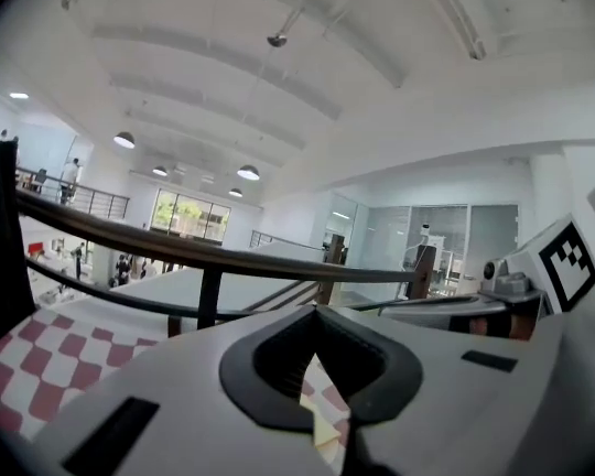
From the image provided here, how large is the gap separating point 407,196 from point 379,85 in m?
2.24

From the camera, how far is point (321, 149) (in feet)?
10.05

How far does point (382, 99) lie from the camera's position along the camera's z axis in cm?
178.2

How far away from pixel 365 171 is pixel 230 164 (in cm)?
447.6

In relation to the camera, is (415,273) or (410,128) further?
(410,128)

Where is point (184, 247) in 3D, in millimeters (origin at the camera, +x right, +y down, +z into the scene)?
(-335, 32, 450)

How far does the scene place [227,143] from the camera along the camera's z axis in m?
3.94

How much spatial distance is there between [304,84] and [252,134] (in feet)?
6.17

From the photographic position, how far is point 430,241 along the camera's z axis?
8.561ft

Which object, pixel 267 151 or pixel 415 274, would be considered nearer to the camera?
pixel 415 274

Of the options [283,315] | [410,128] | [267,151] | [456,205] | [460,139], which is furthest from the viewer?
[267,151]

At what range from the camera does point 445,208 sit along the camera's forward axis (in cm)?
245.3

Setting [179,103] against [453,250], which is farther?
[179,103]

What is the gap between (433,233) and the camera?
264.6 cm

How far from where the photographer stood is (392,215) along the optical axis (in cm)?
343.5

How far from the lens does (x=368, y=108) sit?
2031 millimetres

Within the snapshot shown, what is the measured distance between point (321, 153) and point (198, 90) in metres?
2.88

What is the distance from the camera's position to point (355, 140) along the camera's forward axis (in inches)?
87.87

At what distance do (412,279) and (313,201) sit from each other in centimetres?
247.6

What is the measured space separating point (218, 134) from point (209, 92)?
1302 millimetres

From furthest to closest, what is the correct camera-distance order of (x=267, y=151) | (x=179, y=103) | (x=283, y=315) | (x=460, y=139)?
(x=267, y=151)
(x=179, y=103)
(x=460, y=139)
(x=283, y=315)

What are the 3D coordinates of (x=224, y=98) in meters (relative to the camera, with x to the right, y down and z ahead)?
(-1.556, -2.776, 2.604)

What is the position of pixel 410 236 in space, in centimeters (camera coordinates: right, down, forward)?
(238.4, -0.5, 306.6)
